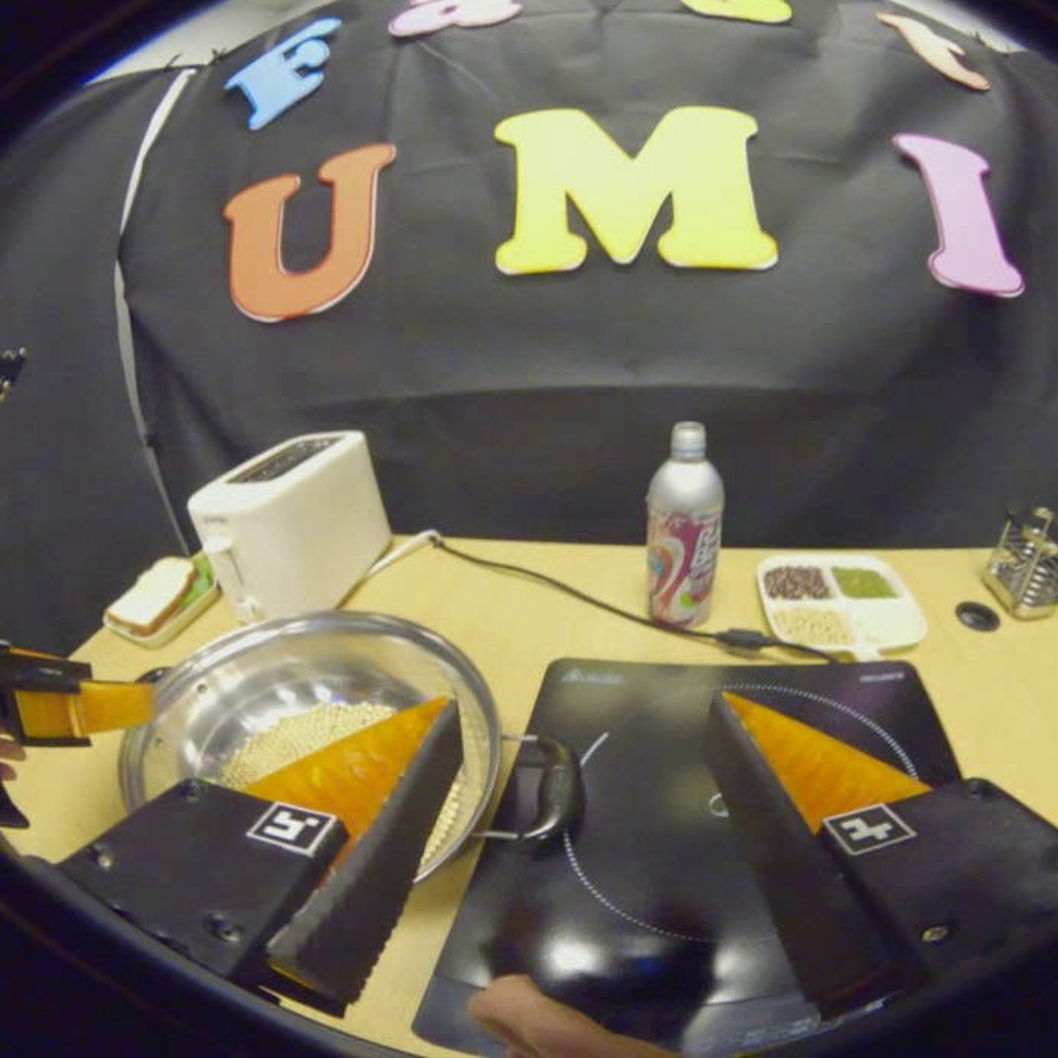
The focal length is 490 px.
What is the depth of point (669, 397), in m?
0.627
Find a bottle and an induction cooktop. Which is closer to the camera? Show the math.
Bottle: pixel (685, 525), depth ≈ 40.0 cm
Induction cooktop: pixel (668, 813), depth ≈ 21.6 cm
Compare the depths: 21.6 < 40.0
Closer: induction cooktop
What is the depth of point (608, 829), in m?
0.209
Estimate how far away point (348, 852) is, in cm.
6.5
